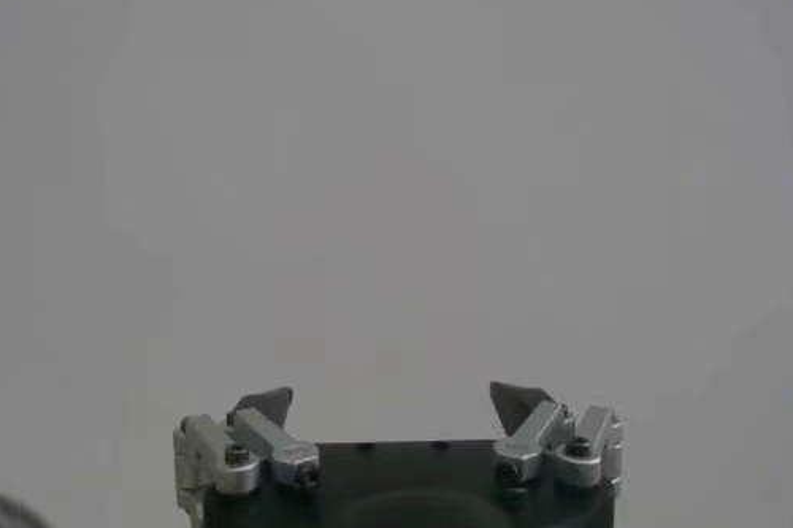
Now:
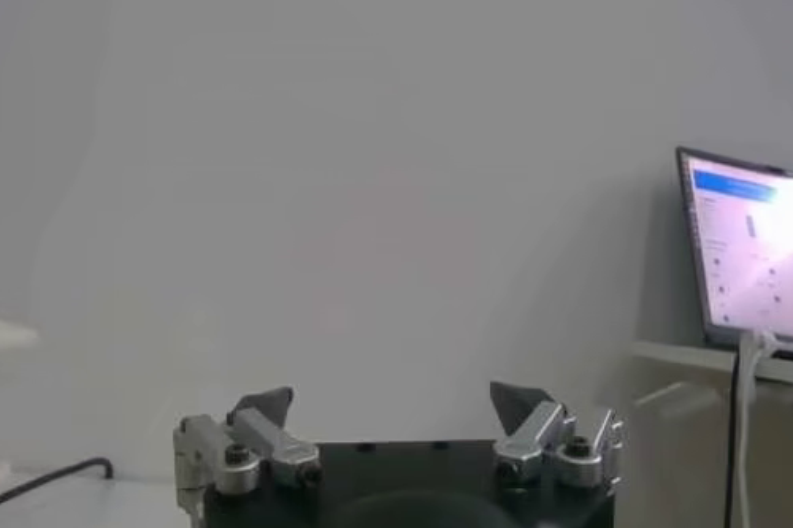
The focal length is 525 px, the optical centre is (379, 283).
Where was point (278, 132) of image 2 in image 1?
[474, 305]
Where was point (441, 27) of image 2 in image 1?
[687, 165]
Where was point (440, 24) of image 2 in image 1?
[685, 162]
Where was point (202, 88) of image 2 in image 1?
[387, 256]
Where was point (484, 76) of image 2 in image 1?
[754, 223]
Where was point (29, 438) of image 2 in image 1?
out of view
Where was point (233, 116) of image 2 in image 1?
[422, 287]
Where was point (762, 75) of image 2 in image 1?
out of view
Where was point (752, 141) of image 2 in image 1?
out of view
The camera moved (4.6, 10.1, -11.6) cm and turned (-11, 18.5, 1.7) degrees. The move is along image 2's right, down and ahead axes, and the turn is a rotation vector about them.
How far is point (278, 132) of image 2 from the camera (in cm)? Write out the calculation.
Same point in image 1: (474, 305)
Lens distortion: small
Corrected for the turn = (474, 305) rotated by (11, -18.5, -1.7) degrees = (302, 203)
Disparity in y = 203 - 132 = 71 px
Pixels from centre = 203 - 283 = -80 px
Depth = (focal length · move down - pixels from centre · move ahead) / disparity = (525 · 10.1 - (-80) · (-11.6)) / 71 = (5302.5 - 928) / 71 = 4374.5 / 71 = 61.6 cm
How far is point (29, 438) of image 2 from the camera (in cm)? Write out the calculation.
Same point in image 1: out of view, so can't triangulate
Depth ≈ 55.4 cm
